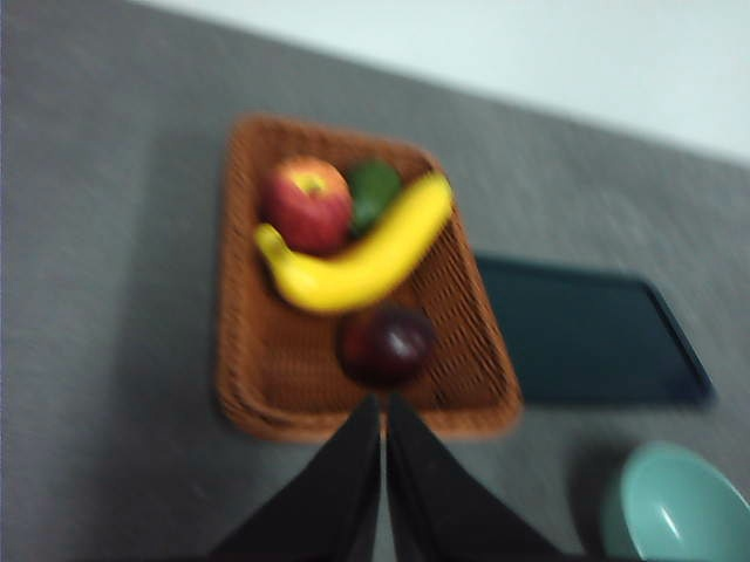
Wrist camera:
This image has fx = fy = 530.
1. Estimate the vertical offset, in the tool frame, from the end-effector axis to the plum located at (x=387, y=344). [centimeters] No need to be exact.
Down by 9 cm.
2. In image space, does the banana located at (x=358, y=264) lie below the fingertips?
No.
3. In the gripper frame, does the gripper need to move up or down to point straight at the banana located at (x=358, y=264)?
Down.
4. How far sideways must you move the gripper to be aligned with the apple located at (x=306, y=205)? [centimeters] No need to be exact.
Left by 6 cm.
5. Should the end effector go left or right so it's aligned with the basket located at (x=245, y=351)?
Left.
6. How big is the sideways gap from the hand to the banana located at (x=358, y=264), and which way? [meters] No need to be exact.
Left by 0.02 m.
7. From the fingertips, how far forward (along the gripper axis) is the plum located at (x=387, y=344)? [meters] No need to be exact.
0.20 m.
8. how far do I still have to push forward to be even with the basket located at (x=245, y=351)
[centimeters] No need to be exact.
17 cm.
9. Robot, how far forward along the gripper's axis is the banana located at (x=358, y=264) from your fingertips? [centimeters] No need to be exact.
27 cm.
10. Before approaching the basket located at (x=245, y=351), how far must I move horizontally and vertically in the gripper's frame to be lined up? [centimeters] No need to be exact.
Left by 8 cm / down by 8 cm.
